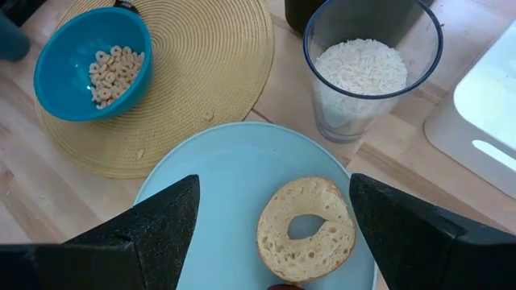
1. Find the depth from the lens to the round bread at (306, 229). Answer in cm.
Approx. 27.5 cm
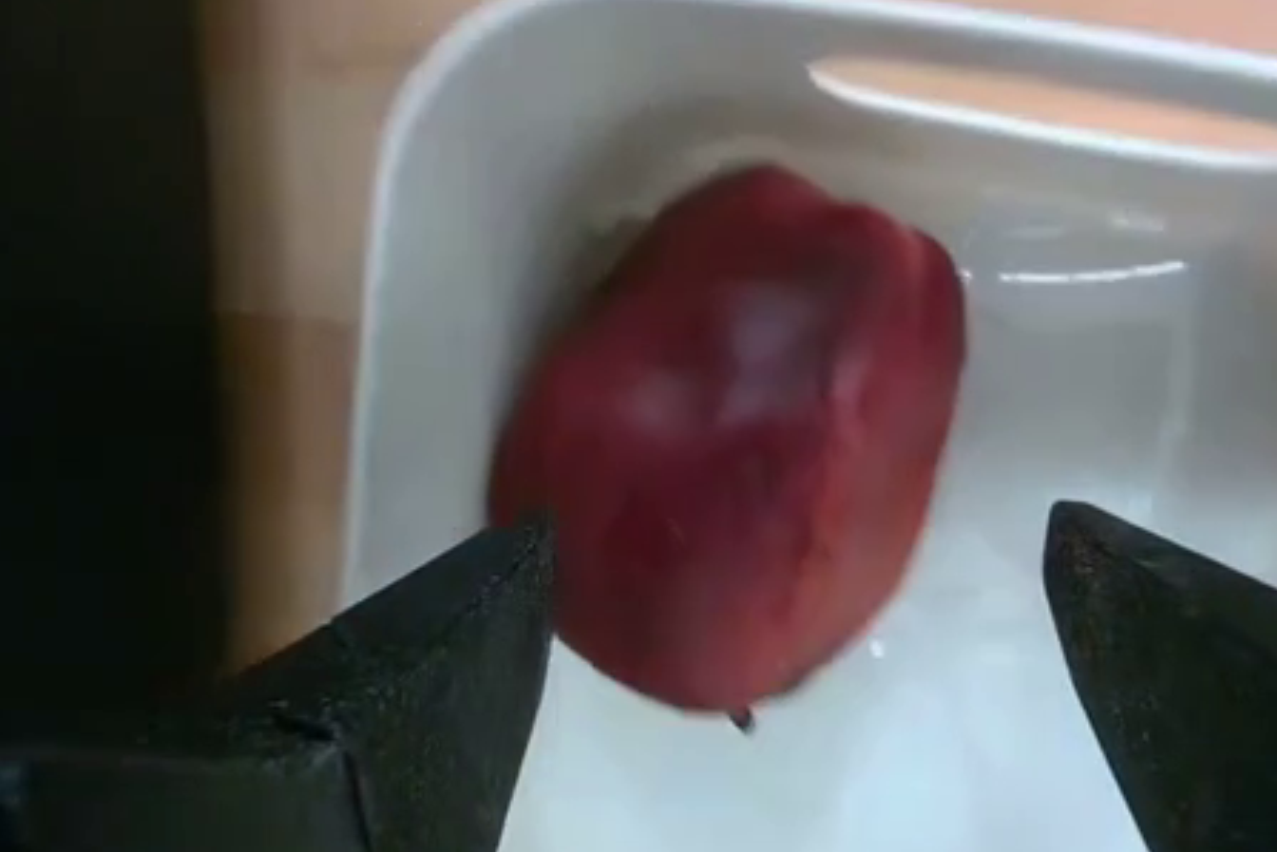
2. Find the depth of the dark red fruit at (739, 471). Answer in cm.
Approx. 12.1 cm
